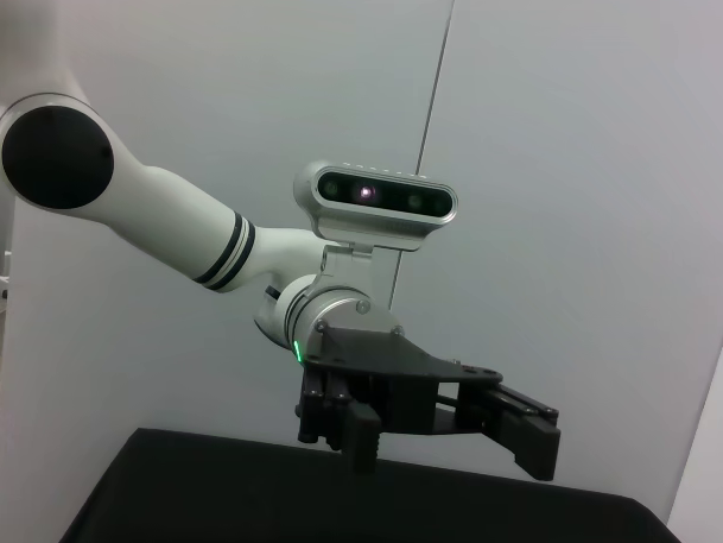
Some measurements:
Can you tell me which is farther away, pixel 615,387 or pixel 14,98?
Pixel 615,387
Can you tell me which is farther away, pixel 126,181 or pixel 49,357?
Pixel 49,357
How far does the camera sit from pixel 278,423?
76.4 centimeters
